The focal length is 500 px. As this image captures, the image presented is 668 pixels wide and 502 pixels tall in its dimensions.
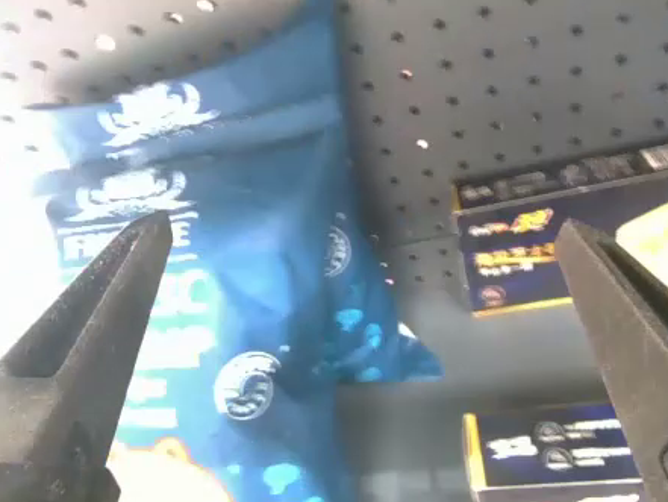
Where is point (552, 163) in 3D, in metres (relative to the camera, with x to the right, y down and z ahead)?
(0.151, -0.060, 0.349)

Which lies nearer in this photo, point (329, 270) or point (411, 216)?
point (329, 270)

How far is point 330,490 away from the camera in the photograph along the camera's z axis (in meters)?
0.257

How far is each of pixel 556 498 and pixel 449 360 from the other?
178 millimetres

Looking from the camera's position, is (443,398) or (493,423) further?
(443,398)

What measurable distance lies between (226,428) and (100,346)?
16.5 cm

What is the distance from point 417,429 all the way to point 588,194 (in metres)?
0.190

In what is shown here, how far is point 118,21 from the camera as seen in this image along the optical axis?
0.297 m

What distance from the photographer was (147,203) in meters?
0.246

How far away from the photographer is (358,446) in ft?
1.131

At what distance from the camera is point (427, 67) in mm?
312

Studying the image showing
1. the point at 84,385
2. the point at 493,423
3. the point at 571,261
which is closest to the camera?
the point at 84,385

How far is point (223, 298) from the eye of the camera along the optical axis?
23.0cm

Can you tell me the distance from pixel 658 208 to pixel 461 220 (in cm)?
12.2

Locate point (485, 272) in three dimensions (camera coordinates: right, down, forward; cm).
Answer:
(11.2, 1.6, 37.0)

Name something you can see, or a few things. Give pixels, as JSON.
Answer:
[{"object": "dark blue cracker box", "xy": [588, 217]}]

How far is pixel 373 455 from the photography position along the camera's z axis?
33.7 centimetres

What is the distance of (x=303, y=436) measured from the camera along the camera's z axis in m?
0.252
